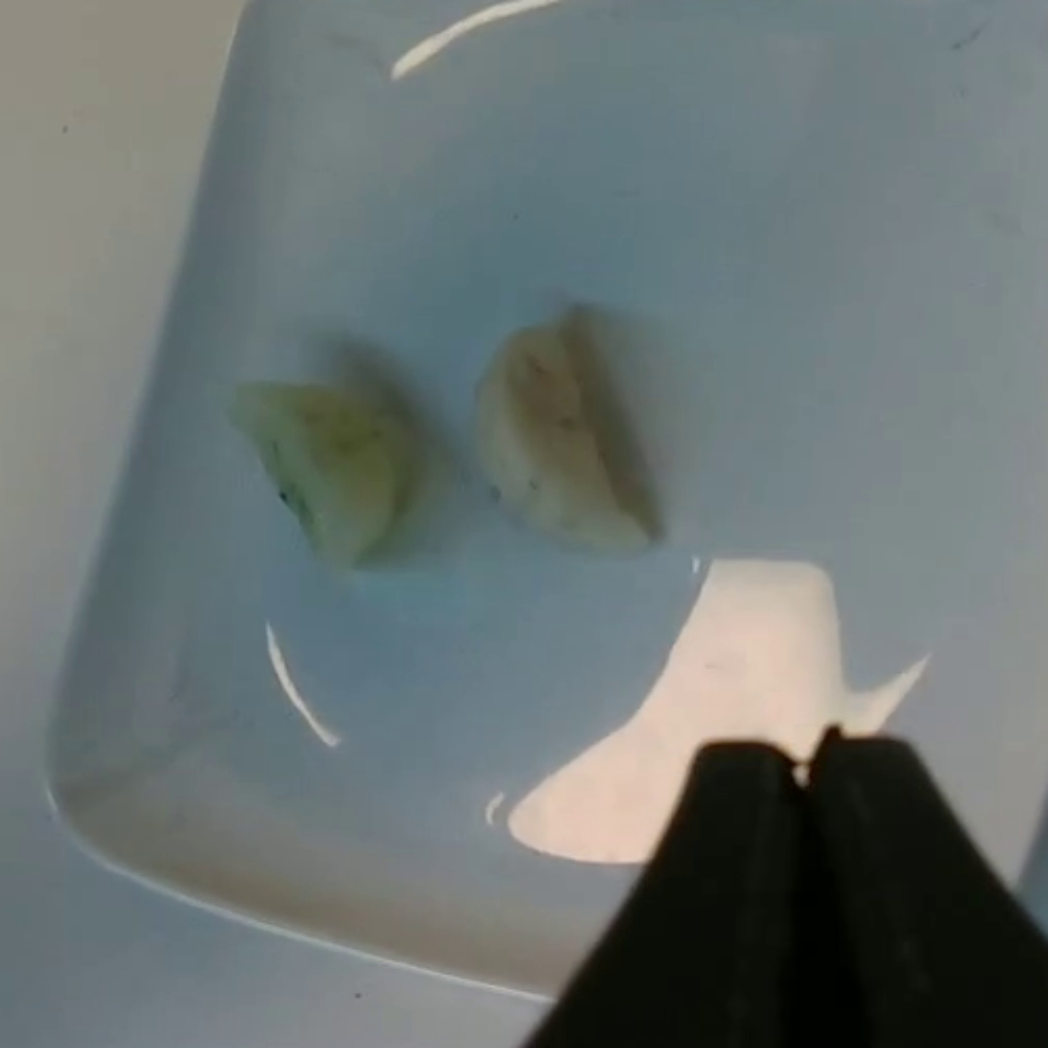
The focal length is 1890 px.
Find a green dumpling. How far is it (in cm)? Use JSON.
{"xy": [327, 465], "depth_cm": 41.1}
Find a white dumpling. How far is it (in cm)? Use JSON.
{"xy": [557, 434], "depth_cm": 39.2}
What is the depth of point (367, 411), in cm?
42.8
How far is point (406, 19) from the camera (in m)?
0.46
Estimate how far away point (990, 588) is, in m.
0.36
